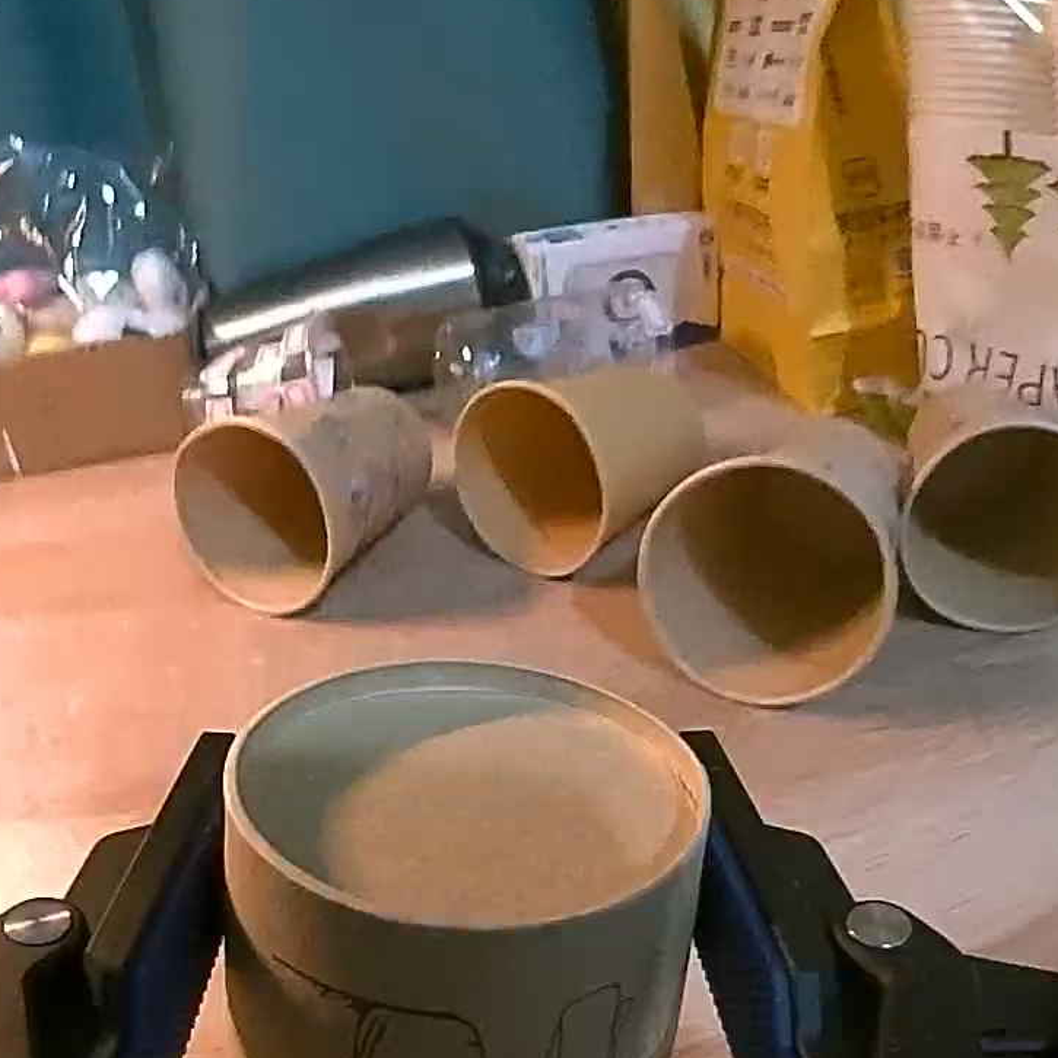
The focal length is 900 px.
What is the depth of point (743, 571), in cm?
27.2
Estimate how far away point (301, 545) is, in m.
0.333
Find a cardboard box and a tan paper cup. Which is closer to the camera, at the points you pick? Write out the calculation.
Cardboard box: pixel (116, 397), depth ≈ 44.0 cm
Tan paper cup: pixel (277, 496), depth ≈ 33.1 cm
Compare the depths: 33.1 < 44.0
Answer: tan paper cup
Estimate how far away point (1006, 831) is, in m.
0.181
